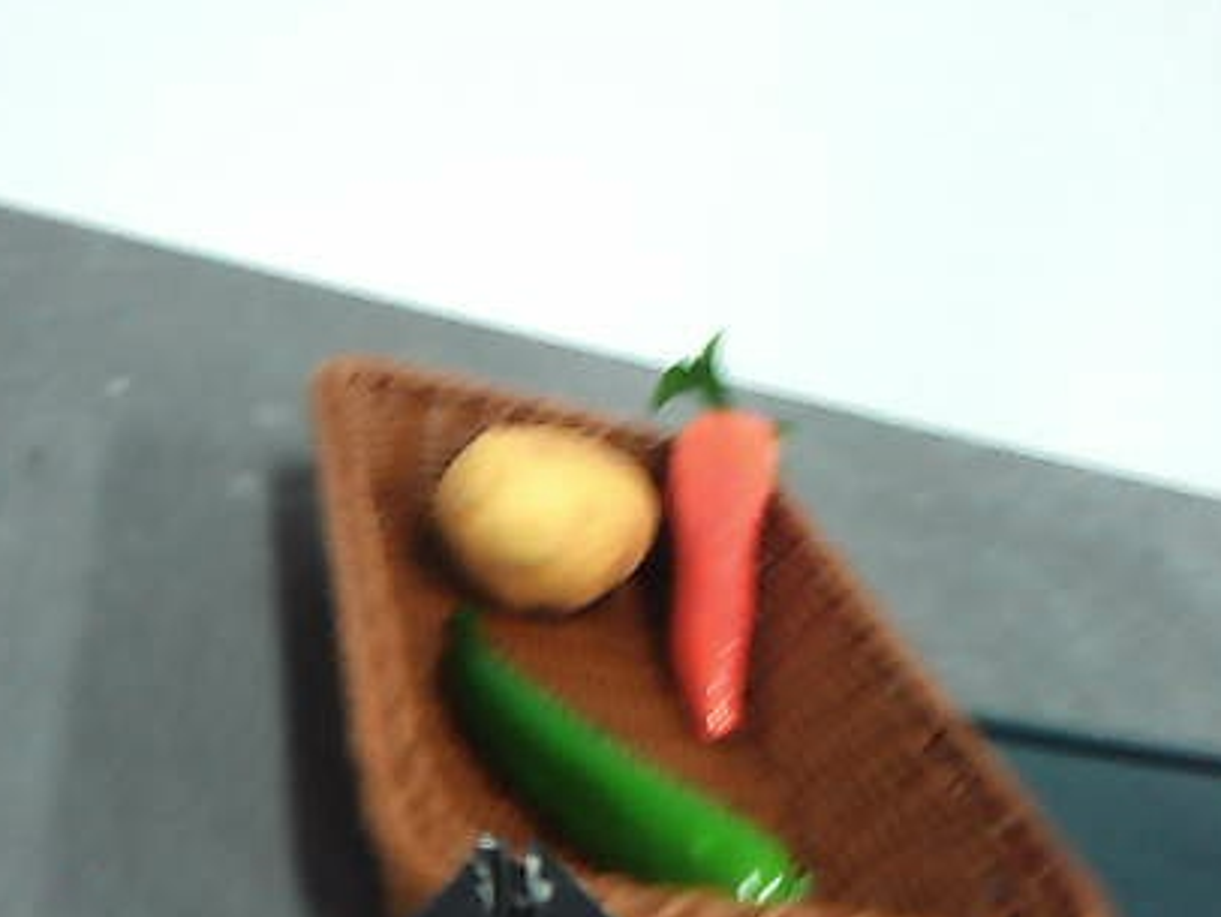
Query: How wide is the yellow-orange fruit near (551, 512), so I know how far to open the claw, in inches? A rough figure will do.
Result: 3 in
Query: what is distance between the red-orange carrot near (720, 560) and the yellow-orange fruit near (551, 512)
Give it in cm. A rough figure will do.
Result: 7 cm
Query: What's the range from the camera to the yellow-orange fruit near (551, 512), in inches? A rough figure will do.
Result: 18 in
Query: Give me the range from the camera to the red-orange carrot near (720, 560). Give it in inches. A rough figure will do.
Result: 19 in
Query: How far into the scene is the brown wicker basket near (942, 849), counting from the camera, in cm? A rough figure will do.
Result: 39 cm
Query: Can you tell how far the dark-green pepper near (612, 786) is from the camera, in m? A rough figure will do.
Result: 0.37 m
